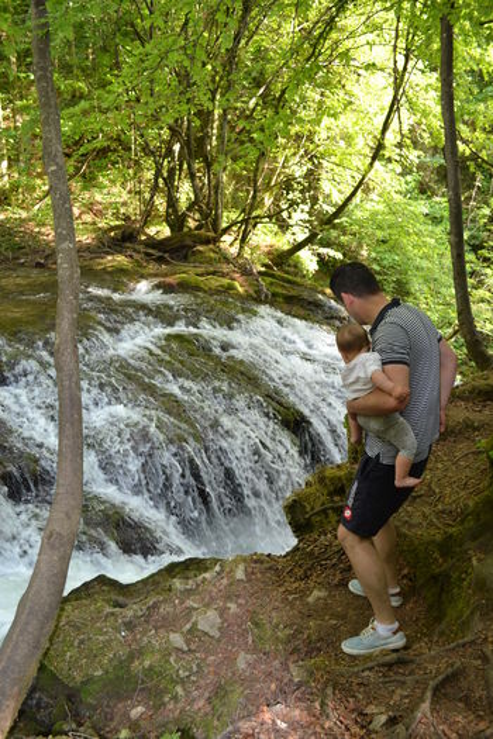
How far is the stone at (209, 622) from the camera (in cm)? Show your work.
Endpoints: (212, 609), (212, 637)
Physical span ≈ 16.7 cm
Apparent span = 637 - 609 = 28 px
Focal length ≈ 610 px
Distance from the camera = focal length · physical span / apparent span = 610 · 16.7 / 28 = 363.8 cm
